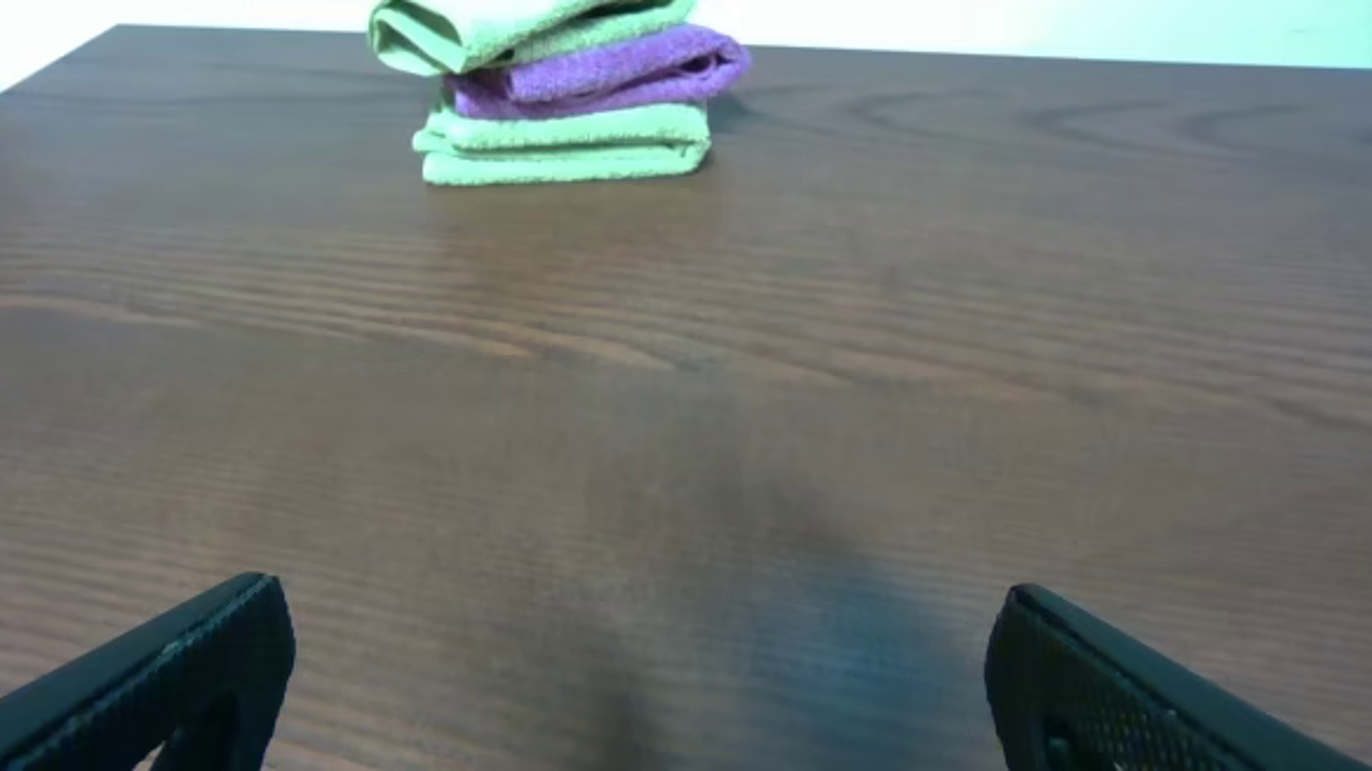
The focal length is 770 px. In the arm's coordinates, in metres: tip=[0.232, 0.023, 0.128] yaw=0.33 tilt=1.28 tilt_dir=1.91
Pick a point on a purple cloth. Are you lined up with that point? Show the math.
Purple cloth: pixel (677, 64)
Where the gripper would land if lowered vertically: below the image
Gap right in the image ≈ 0.022 m
Gap up in the image ≈ 0.361 m
Image right, in the arm's axes = (cos(yaw), sin(yaw)) = (cos(0.33), sin(0.33)) = (0.946, 0.324)
Image up, in the arm's axes = (-sin(yaw), cos(yaw)) = (-0.324, 0.946)
Move = gap right × image right + gap up × image up = 0.022 × (0.946, 0.324) + 0.361 × (-0.324, 0.946) = (-0.096, 0.349) m
Goal = tip + move = (0.232, 0.023) + (-0.096, 0.349) = (0.136, 0.372) m
Length of the move = √((-0.096)² + 0.349²) = 0.362 m
Lined up (within 0.02 m)? 0.362 ≥ 0.02, so no
